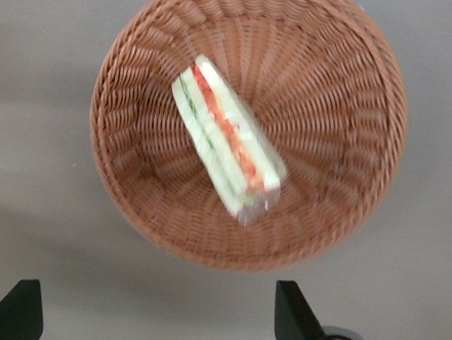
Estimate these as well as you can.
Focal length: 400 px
> If the gripper was sweeping leftward in the camera view to line up with the sandwich and stopped now, which describes its error, stopped short or overshot?
overshot
> If you pull the reddish-brown woven basket at pixel x=294, y=45 toward the centre of the photo, on which side of it are you, left or right?
left
